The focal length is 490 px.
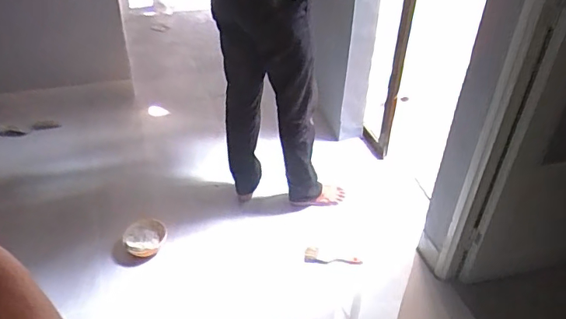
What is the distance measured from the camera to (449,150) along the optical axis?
5.441ft

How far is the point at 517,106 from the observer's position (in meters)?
1.44

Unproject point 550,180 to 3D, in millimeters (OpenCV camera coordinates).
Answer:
(815, 63, 1508)

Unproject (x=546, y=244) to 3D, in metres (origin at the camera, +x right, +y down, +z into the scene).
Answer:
(0.842, 0.272, 1.581)

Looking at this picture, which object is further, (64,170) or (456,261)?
(64,170)

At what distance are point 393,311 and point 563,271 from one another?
0.58 metres

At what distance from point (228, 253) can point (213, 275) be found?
94 mm

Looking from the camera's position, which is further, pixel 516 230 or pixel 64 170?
pixel 64 170

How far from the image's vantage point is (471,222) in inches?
64.03

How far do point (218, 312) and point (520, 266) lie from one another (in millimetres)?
996

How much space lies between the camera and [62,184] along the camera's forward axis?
6.774 feet

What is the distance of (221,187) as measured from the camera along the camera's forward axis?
202.1 cm

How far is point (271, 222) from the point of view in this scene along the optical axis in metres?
1.83

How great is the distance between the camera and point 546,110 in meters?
1.42

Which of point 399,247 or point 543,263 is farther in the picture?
point 399,247

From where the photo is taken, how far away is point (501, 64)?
1.39m

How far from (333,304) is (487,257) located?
53.9cm

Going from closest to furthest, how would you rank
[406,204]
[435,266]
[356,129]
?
[435,266] < [406,204] < [356,129]

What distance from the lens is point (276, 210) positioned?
2.01 m

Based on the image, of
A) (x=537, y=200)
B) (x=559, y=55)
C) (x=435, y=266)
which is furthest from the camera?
(x=435, y=266)

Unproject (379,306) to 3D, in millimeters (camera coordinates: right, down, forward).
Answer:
(325, 495, 1661)

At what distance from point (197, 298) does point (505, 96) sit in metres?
1.15

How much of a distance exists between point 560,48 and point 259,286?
3.729 ft
